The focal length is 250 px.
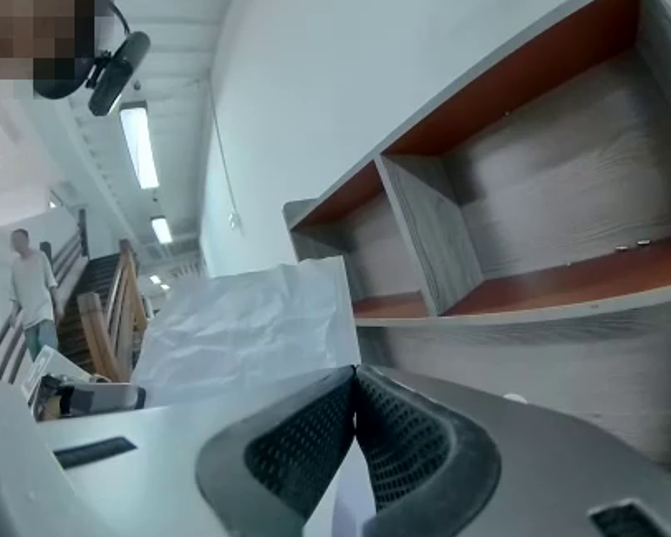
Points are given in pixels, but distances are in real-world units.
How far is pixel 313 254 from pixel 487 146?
396 mm

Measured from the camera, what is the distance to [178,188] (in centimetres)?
298.0

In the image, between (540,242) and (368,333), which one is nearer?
(540,242)

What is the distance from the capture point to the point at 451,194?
333 millimetres

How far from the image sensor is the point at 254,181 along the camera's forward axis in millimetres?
1078

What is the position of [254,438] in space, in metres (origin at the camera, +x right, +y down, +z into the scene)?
(-0.024, 0.048, 0.064)

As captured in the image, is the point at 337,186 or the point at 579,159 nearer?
the point at 579,159

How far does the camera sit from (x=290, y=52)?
59.1 centimetres

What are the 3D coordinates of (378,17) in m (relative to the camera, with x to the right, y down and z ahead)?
(0.070, -0.465, 0.331)

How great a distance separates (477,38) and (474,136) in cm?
14.1

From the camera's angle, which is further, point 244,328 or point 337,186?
point 337,186

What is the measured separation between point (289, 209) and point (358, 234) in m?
0.17

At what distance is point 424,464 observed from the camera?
67 millimetres

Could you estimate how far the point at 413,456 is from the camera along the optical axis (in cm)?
7.3

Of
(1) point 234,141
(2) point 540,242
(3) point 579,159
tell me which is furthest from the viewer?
(1) point 234,141

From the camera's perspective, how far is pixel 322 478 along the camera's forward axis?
8.6cm

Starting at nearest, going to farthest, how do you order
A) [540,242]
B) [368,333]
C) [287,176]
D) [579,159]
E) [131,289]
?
1. [579,159]
2. [540,242]
3. [368,333]
4. [287,176]
5. [131,289]

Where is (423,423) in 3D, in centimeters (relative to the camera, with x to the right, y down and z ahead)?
(2.7, 5.1, 7.1)

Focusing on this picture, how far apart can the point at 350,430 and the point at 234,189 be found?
153.8 cm

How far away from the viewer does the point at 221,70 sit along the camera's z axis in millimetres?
1261

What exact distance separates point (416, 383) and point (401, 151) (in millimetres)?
276

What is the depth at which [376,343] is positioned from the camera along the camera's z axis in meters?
0.58

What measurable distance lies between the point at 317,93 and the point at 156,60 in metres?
1.74
